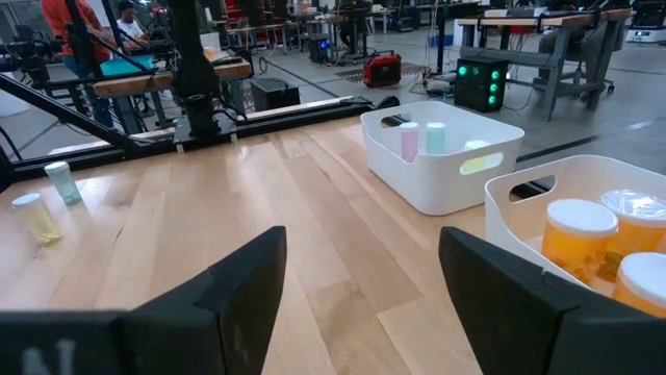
how much further does the gripper need to advance to be level with the white bin located at 440,191
Use millimetres. Answer: 258 mm
distance gripper fingertips→the round white cap located at 637,206? Use millimetres. Answer: 276 mm
How far sideways must you move the gripper to be aligned with the white bin located at 440,191? Use millimetres. Answer: Right by 111 mm
